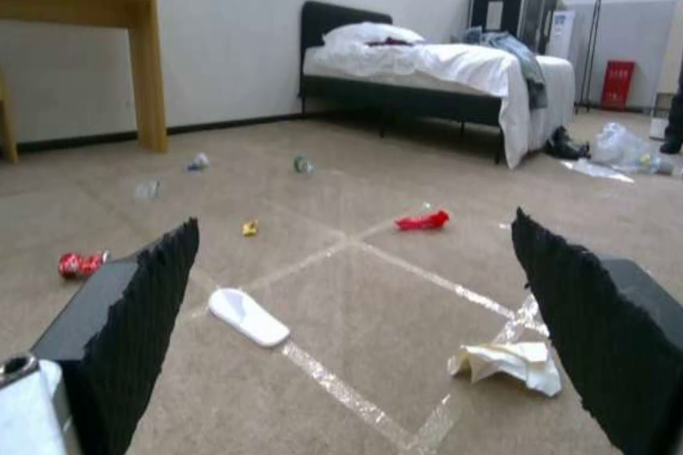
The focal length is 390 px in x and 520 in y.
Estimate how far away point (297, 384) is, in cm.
83.1
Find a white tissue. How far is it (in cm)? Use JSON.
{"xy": [529, 362], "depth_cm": 84.6}
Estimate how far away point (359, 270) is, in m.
1.27
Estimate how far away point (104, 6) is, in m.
2.38
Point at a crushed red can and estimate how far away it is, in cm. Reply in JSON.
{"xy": [75, 266], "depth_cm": 112.3}
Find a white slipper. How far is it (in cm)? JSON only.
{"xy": [231, 304], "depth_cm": 105.4}
